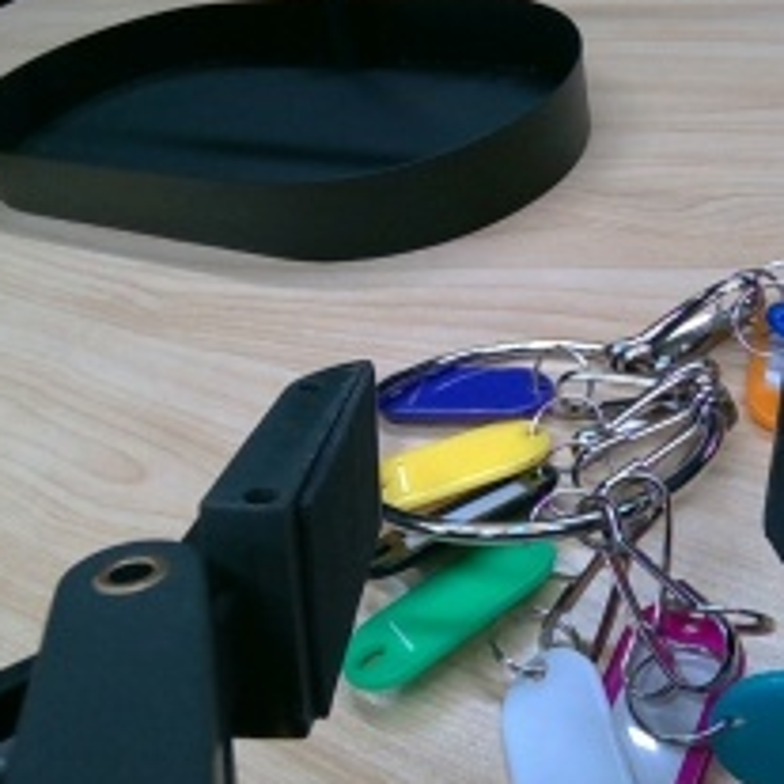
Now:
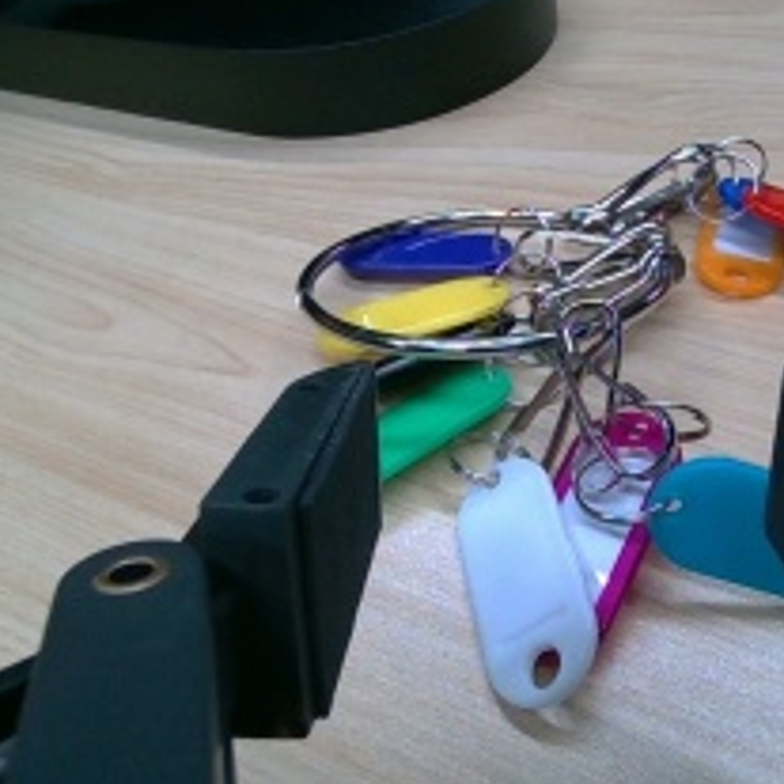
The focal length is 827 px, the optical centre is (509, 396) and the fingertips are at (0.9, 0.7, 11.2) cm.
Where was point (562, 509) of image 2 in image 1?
[614, 714]
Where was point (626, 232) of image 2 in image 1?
[672, 371]
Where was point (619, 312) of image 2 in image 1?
[667, 484]
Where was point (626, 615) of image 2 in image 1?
out of view
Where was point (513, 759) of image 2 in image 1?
out of view
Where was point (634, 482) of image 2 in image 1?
[692, 694]
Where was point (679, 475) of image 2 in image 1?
[742, 693]
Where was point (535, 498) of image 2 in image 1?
[585, 696]
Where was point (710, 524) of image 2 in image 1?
[776, 743]
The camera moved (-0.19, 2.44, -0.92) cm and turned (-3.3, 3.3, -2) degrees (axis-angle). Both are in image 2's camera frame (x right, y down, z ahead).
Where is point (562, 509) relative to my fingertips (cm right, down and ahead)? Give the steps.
Same point in image 1: (614, 714)
Lens distortion: small
Without the rotation = (614, 714) rotated by (3.3, -3.3, 2) degrees = (554, 662)
Disparity in y = 662 - 509 = 153 px
Pixels from centre = 662 - 396 = 266 px
Depth = (focal length × move down - pixels from centre × move ahead) / disparity = (827 × 2.44 - 266 × (-0.92)) / 153 = (2017.88 - (-244.72)) / 153 = 2262.6 / 153 = 14.8 cm
Right of the camera = (x - centre x) × depth / focal length = (562 - 509) × 14.8 / 827 = 0.9 cm
Down from the camera = (y - centre y) × depth / focal length = (509 - 396) × 14.8 / 827 = 2.0 cm
From the fingertips = (right, down, depth) - fingertips = (0.9, 2.0, 14.8) - (0.9, 0.7, 11.2) = (0.0, 1.3, 3.6) cm
Between the fingers? no
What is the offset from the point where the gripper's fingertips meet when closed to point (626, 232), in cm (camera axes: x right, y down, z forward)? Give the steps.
Same point in image 1: (672, 371)
Lens distortion: small
Without the rotation = (672, 371) rotated by (3.3, -3.3, 2) degrees = (625, 329)
Disparity in y = 329 - 232 = 97 px
Pixels from centre = 329 - 396 = -67 px
Depth = (focal length × move down - pixels from centre × move ahead) / disparity = (827 × 2.44 - (-67) × (-0.92)) / 97 = (2017.88 - 61.64) / 97 = 1956.24 / 97 = 20.2 cm
Right of the camera = (x - centre x) × depth / focal length = (626 - 509) × 20.2 / 827 = 2.9 cm
Down from the camera = (y - centre y) × depth / focal length = (232 - 396) × 20.2 / 827 = -4.0 cm
From the fingertips = (right, down, depth) - fingertips = (2.9, -4.0, 20.2) - (0.9, 0.7, 11.2) = (2.0, -4.7, 9.0) cm
Between the fingers? no
